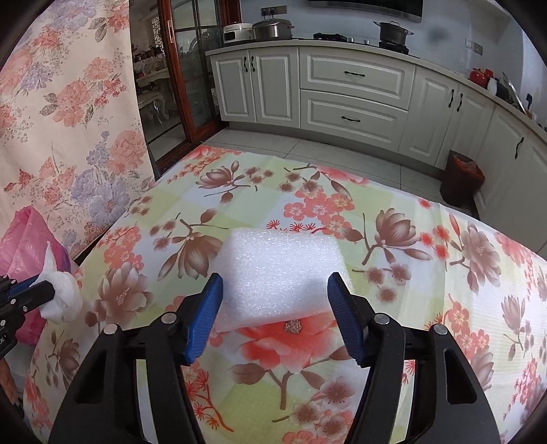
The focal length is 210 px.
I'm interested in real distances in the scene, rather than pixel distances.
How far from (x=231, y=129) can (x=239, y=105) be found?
0.30 metres

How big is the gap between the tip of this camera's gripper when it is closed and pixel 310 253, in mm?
30

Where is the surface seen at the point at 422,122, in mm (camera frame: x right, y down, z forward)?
(925, -649, 960)

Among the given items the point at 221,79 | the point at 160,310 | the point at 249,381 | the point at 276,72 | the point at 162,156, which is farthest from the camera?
the point at 162,156

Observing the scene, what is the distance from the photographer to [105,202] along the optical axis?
424mm

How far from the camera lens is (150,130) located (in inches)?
80.14

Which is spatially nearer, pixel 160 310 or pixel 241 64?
pixel 160 310

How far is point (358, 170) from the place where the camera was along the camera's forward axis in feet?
4.13

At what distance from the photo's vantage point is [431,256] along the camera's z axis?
0.531ft

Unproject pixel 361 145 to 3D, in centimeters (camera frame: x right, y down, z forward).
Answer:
(61.5, -57.1, 133.3)

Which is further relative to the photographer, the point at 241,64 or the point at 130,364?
the point at 241,64

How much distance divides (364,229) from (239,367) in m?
0.16

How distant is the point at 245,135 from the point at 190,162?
5.004 feet

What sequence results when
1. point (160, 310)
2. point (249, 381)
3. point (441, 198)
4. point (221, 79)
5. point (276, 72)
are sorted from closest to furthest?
point (249, 381)
point (160, 310)
point (441, 198)
point (276, 72)
point (221, 79)

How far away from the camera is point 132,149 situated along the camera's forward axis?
454 mm

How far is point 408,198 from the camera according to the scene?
21.3 cm

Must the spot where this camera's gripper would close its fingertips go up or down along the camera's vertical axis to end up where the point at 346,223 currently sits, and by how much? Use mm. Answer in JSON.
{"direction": "up", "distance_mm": 38}

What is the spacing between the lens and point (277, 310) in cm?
11.5

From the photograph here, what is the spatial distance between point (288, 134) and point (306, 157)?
0.33 m

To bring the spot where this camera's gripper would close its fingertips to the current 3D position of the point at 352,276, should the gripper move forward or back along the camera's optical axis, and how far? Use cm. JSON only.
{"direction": "forward", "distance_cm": 3.1}

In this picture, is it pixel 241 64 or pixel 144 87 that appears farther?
pixel 144 87

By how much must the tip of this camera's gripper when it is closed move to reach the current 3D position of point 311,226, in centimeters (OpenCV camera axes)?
(3.3, -3.5, 6.8)

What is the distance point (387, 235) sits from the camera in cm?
18.3

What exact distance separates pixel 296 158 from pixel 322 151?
0.21 meters

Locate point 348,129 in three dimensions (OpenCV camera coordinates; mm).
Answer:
(508, -658, 1280)

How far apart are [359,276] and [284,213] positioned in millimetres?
95

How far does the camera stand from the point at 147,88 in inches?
76.89
